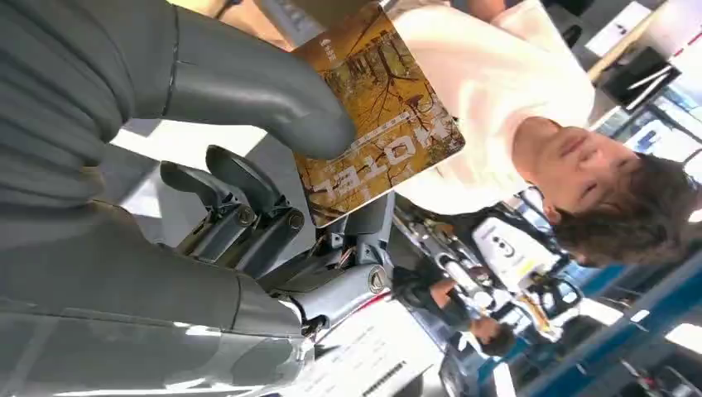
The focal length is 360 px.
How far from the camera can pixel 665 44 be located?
2.64 m

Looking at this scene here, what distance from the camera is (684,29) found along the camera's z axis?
2.54 meters

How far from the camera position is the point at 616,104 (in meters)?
2.93

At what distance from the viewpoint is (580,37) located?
106.13 inches

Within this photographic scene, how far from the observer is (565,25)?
276.7 centimetres

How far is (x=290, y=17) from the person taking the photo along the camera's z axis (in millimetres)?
469
